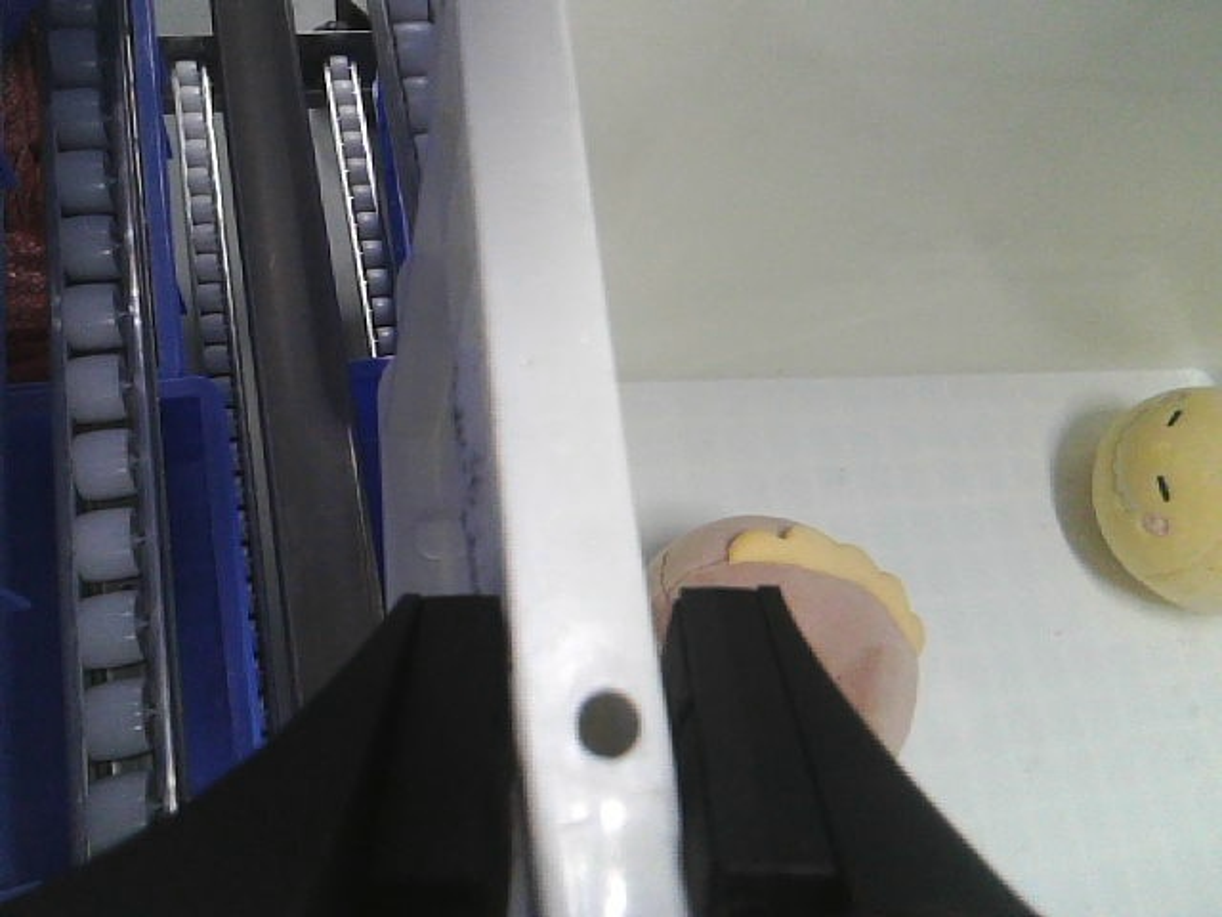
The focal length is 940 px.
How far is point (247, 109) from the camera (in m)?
0.445
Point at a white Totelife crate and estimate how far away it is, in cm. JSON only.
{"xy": [842, 268], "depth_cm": 30.2}
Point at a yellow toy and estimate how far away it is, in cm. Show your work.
Position in the image: (1159, 453)
Opposite edges: (1157, 398), (1157, 591)
Size in pixels = 591 - 398 = 193 px
Physical size: about 7.1 cm
Depth = focal length * physical size / size in pixels = 940 * 7.1 / 193 = 34.6 cm
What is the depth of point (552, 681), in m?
0.086
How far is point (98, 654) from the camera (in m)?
0.374
